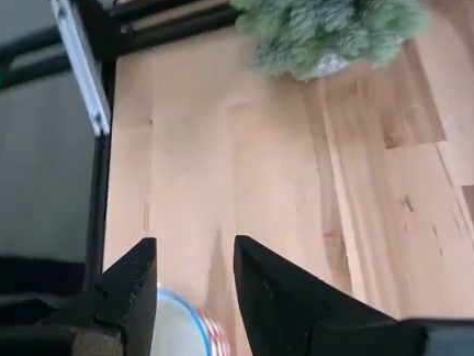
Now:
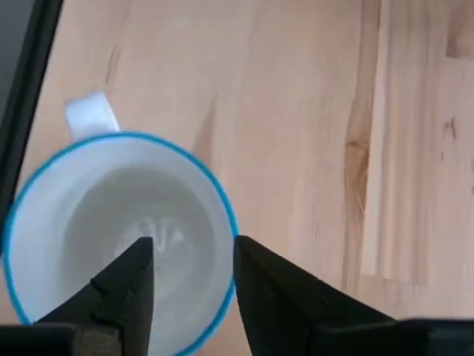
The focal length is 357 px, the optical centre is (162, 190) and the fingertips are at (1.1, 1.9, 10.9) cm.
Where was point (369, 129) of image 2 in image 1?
[339, 219]
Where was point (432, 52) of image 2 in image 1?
[374, 147]
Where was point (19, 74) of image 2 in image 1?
[90, 223]
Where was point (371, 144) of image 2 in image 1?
[343, 230]
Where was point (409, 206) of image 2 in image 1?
[389, 275]
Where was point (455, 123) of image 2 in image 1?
[410, 199]
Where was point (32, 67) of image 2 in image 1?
[97, 216]
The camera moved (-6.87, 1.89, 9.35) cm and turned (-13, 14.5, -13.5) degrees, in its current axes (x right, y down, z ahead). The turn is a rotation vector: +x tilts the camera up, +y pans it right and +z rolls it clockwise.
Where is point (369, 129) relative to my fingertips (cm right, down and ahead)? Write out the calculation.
In image 1: (339, 219)
Lens distortion: small
Without the rotation = (339, 219) rotated by (13, -14.5, 13.5) degrees = (236, 166)
Shift in x = 236 - 369 = -133 px
Pixels from centre = 236 - 162 = 74 px
Depth = (focal length * move right - pixels from centre * move ahead) / shift = (357 * (-6.87) - 74 * 9.35) / (-133) = (-2452.59 - 691.9) / (-133) = -3144.49 / (-133) = 23.6 cm
Right of the camera = (x - centre x) * depth / focal length = (369 - 162) * 23.6 / 357 = 13.7 cm
Down from the camera = (y - centre y) * depth / focal length = (129 - 190) * 23.6 / 357 = -4.0 cm
From the fingertips = (right, down, depth) - fingertips = (13.7, -4.0, 23.6) - (1.1, 1.9, 10.9) = (12.6, -5.9, 12.7) cm
Would the fingertips close on that exact spot? no
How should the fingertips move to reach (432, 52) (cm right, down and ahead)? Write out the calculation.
In image 1: (374, 147)
Lens distortion: small
Without the rotation = (374, 147) rotated by (13, -14.5, 13.5) degrees = (284, 109)
Shift in x = 284 - 432 = -148 px
Pixels from centre = 284 - 162 = 122 px
Depth = (focal length * move right - pixels from centre * move ahead) / shift = (357 * (-6.87) - 122 * 9.35) / (-148) = (-2452.59 - 1140.7) / (-148) = -3593.29 / (-148) = 24.3 cm
Right of the camera ≈ 18.7 cm
Down from the camera ≈ -9.6 cm
From the fingertips = (right, down, depth) - fingertips = (18.7, -9.6, 24.3) - (1.1, 1.9, 10.9) = (17.6, -11.5, 13.4) cm
Would the fingertips close on that exact spot? no
